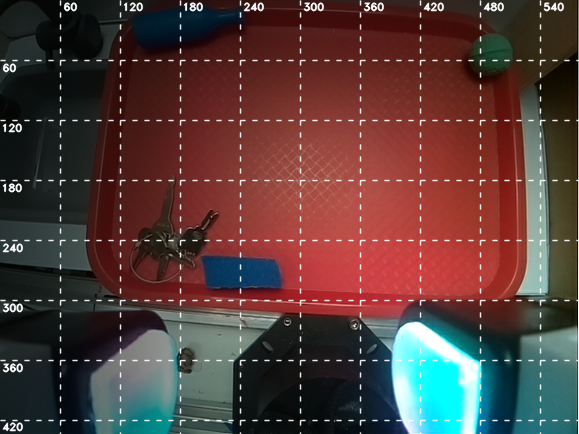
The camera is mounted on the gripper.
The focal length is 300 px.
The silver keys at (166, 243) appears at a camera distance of 286 mm.
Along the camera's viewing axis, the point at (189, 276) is 288 mm out.
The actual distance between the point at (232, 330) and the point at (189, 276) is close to 68 mm.
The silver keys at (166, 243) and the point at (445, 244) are 267 mm apart.
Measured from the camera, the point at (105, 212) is 295 mm away.
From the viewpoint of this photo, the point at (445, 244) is 279 mm away.
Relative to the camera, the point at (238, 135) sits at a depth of 299 mm.
